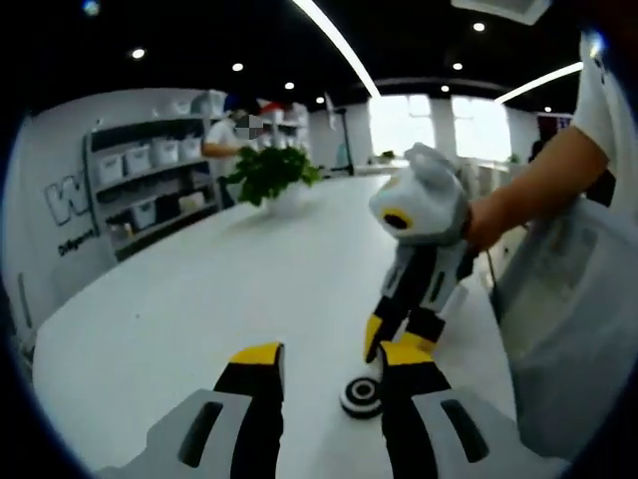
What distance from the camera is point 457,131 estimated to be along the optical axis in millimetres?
3746

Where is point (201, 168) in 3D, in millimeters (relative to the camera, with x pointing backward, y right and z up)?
(-2355, -1648, 1035)

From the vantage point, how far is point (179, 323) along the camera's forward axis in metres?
0.27

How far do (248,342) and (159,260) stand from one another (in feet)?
1.83

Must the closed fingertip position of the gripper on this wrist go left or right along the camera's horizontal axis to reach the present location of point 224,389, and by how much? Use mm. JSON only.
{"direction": "left", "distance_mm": 42}

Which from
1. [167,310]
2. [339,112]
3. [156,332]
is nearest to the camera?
[156,332]

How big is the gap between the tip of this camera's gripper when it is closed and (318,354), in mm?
118

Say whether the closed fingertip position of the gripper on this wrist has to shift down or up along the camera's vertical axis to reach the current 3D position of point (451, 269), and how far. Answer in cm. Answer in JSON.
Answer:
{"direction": "up", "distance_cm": 3.9}

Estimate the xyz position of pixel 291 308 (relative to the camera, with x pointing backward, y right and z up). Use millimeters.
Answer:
(-296, -49, -92)

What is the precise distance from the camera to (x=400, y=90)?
389.5 cm

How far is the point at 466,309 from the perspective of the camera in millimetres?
234

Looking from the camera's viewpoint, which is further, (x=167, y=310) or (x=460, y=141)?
(x=460, y=141)

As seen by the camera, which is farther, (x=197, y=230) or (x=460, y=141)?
(x=460, y=141)

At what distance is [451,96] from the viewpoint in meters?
3.44

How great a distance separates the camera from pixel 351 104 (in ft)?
14.75

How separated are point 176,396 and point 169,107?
8.143 feet

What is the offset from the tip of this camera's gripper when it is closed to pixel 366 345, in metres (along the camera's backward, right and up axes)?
(-0.072, 0.036, -0.038)

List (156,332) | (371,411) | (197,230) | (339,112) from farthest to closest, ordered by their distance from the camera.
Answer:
(339,112) → (197,230) → (156,332) → (371,411)

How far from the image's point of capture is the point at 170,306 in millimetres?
313

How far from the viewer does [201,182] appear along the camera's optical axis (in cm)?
247.2

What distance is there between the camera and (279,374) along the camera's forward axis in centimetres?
8.2

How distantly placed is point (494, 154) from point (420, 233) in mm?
5591

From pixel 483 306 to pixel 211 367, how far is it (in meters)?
0.36

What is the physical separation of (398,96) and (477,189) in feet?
9.36

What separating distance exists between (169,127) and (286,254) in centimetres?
237.0

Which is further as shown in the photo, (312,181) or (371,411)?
(312,181)

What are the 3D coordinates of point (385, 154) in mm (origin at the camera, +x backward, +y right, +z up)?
(-3887, 1212, 1845)
